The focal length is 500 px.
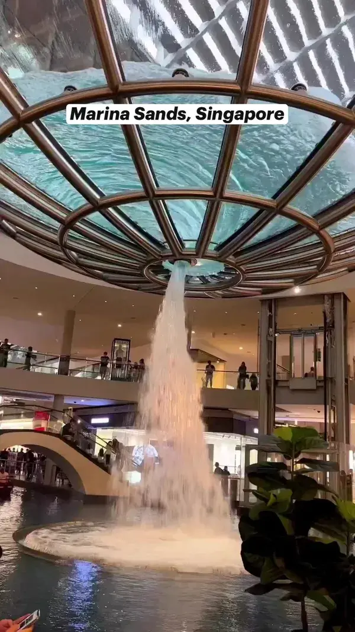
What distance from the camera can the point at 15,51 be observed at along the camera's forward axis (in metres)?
5.22

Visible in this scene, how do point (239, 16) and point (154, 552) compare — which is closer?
point (239, 16)

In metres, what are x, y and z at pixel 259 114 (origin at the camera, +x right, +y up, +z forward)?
(0.88, 2.18, 5.42)

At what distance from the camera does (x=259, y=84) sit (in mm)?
5125

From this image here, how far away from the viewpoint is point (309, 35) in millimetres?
4938

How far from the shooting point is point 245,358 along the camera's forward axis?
123 feet

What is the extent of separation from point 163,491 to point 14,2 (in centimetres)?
1160

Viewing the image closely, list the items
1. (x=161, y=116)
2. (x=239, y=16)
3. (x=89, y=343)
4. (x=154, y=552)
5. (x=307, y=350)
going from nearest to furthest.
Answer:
1. (x=239, y=16)
2. (x=161, y=116)
3. (x=154, y=552)
4. (x=307, y=350)
5. (x=89, y=343)

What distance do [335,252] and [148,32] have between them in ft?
19.2

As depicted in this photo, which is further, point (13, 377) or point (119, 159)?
point (13, 377)

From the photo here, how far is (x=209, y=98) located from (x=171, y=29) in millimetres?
992

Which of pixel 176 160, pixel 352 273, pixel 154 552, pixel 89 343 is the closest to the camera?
pixel 176 160

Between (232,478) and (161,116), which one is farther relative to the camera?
(232,478)

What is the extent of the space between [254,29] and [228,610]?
575 cm

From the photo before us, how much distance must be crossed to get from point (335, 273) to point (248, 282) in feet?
6.45

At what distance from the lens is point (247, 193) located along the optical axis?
7.43 metres

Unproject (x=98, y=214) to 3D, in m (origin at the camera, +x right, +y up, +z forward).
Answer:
(-1.42, 1.82, 9.04)

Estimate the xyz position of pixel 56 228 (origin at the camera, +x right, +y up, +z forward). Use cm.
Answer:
(-232, 168, 963)

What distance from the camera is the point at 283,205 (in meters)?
7.39

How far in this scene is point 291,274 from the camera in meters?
11.1

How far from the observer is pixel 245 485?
1627cm

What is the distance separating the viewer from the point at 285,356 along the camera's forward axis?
28391 mm

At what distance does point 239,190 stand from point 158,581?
557 cm
